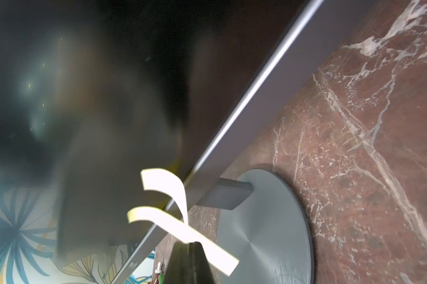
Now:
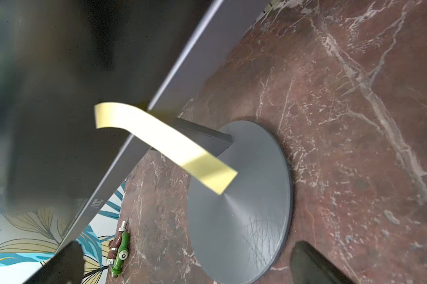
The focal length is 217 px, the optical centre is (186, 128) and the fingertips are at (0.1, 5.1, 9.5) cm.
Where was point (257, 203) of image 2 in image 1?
[281, 255]
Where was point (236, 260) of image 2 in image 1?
out of view
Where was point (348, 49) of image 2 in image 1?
[348, 105]
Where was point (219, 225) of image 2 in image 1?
[250, 274]
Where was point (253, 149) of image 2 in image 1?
[271, 199]
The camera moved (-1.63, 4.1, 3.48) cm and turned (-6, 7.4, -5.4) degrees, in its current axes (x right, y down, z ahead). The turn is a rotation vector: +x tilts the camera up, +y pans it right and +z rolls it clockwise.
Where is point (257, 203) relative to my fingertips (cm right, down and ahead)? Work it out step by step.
Match in image 1: (281, 255)
Lens distortion: small, but non-square pixels can throw off triangulation
Depth ≈ 24.5 cm
Right of the camera ≈ 8.0 cm
Down from the camera ≈ 7.9 cm
Offset = (right, down, depth) - fingertips = (8.0, 7.9, 24.5) - (0.1, 5.1, 9.5) = (7.9, 2.8, 15.0) cm
Between the fingers? no
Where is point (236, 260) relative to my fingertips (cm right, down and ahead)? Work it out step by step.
Match in image 1: out of view, so can't triangulate
Depth ≈ 25.1 cm
Right of the camera ≈ 5.8 cm
Down from the camera ≈ 14.3 cm
Offset = (right, down, depth) - fingertips = (5.8, 14.3, 25.1) - (0.1, 5.1, 9.5) = (5.7, 9.2, 15.6) cm
Between the fingers? no
